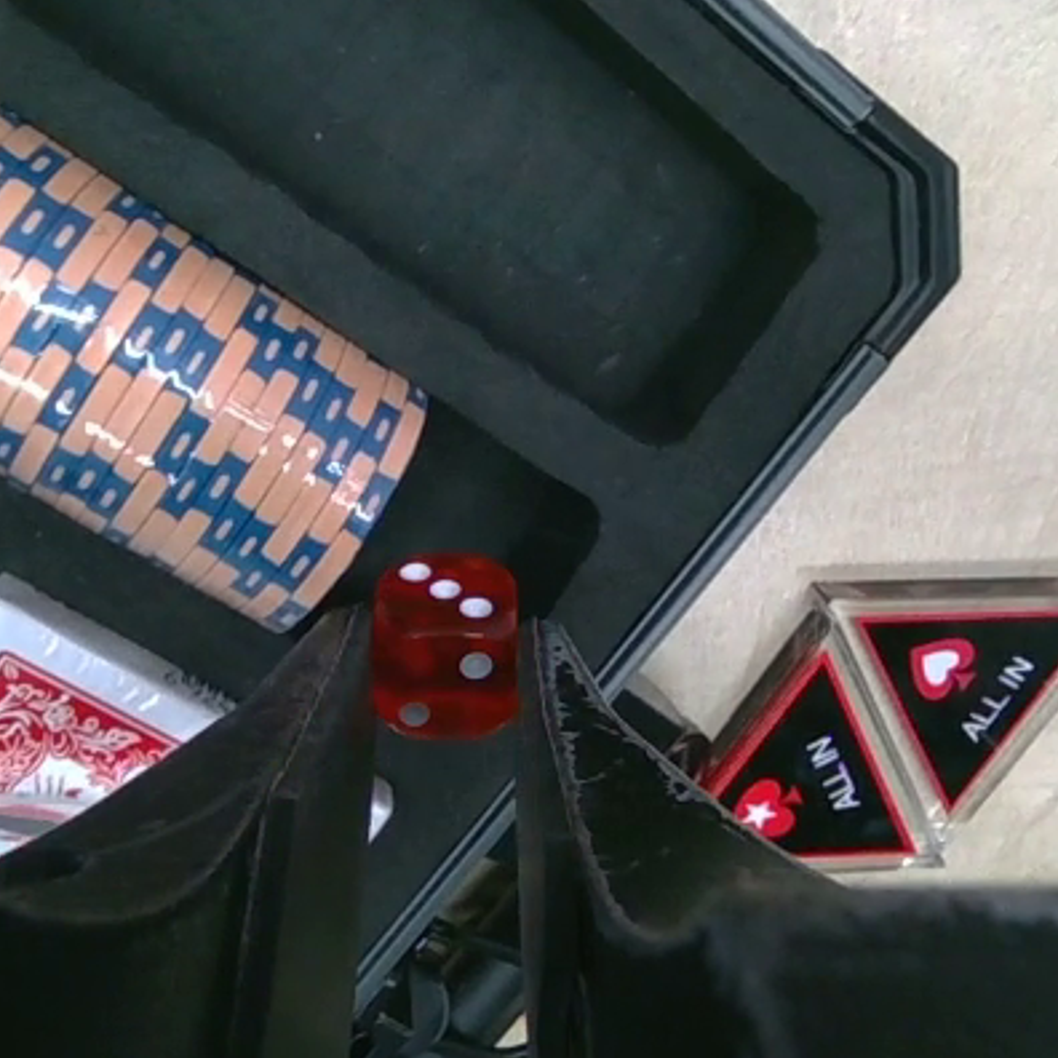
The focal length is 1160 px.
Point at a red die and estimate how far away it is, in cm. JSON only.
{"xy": [447, 594], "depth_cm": 14.2}
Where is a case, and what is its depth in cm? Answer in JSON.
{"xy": [345, 12], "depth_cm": 16.2}
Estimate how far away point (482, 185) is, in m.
0.17
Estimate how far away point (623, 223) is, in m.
0.18
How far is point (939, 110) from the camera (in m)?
0.21
